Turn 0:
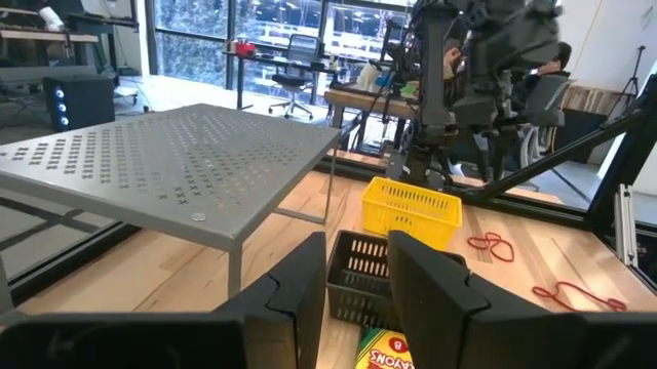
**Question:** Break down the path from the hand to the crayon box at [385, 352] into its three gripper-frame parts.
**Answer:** 0.040 m right, 0.195 m down and 0.141 m forward.

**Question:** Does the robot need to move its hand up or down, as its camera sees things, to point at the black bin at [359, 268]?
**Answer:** Down.

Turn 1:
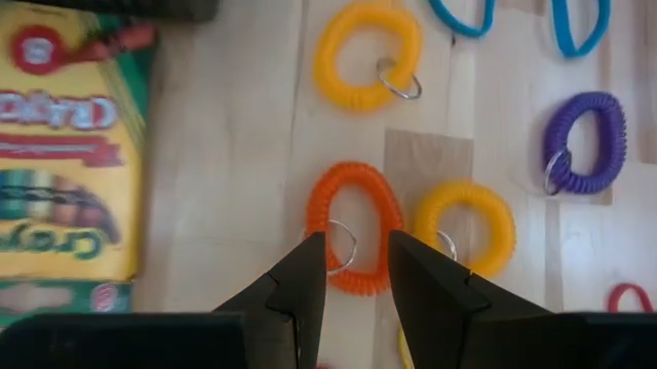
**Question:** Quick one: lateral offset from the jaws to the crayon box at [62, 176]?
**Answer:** 0.105 m left.

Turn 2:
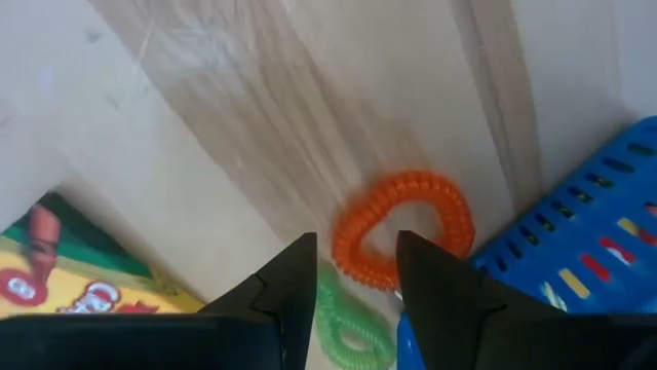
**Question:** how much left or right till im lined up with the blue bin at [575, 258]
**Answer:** 0.064 m right.

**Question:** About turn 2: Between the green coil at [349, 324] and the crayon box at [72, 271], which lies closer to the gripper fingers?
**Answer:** The green coil.

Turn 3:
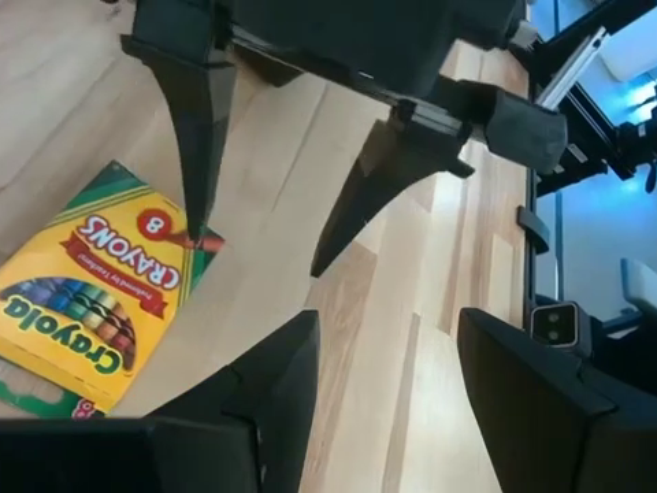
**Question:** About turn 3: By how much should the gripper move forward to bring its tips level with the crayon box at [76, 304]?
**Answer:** 0.076 m.

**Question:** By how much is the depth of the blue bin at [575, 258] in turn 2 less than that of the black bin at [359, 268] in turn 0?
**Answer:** 0.324 m.

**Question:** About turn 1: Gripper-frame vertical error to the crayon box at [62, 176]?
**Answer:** 0.020 m up.

